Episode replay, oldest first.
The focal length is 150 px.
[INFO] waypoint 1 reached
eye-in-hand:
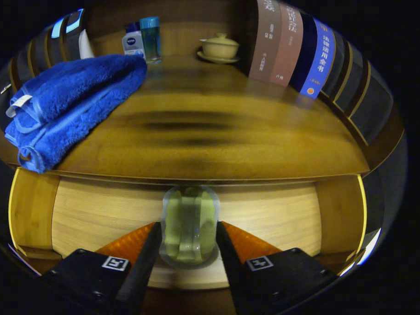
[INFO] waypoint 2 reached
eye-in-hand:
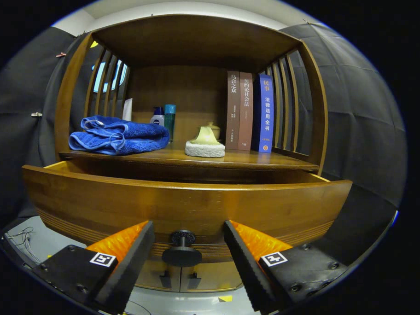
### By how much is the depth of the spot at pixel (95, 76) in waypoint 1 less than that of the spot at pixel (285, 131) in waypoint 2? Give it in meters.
0.296 m

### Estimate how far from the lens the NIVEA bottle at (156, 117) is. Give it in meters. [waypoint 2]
around 0.471 m

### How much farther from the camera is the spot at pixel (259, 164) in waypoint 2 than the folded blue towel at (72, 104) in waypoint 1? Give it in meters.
0.154 m

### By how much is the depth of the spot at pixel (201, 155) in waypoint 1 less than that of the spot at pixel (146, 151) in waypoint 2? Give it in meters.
0.163 m

